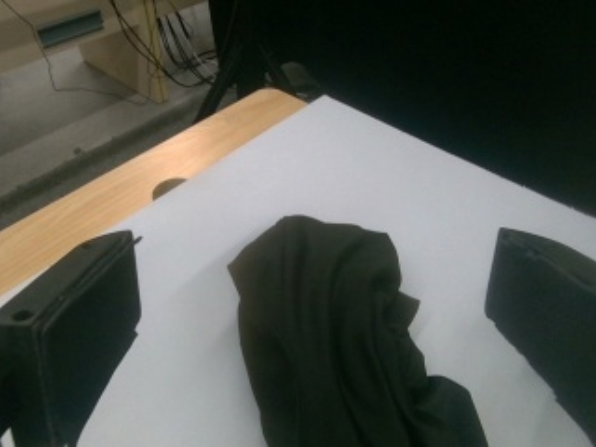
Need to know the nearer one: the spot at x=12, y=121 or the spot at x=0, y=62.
spot at x=0, y=62
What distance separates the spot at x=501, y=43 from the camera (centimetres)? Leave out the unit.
90.0
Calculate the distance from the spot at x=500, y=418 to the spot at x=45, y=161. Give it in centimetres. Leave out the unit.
149.6
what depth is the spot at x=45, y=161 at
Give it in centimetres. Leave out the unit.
133.2
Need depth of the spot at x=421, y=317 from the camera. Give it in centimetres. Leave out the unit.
33.6
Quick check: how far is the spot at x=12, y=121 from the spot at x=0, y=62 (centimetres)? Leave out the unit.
47.4
